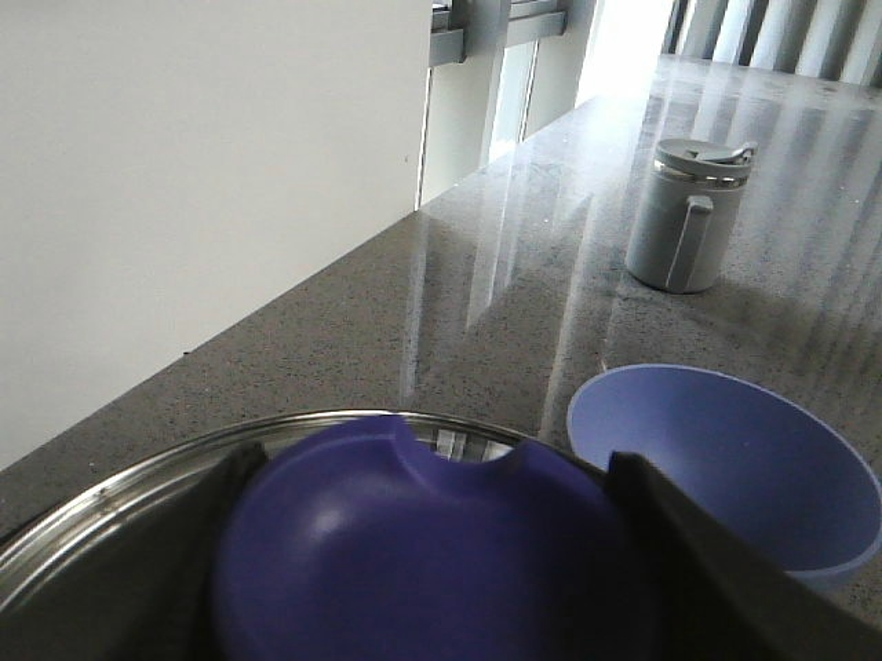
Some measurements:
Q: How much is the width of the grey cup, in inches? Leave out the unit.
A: 3.2
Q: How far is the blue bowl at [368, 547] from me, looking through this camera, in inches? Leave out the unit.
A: 3.6
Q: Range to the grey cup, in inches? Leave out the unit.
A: 22.9
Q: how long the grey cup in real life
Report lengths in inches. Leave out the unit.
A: 5.3
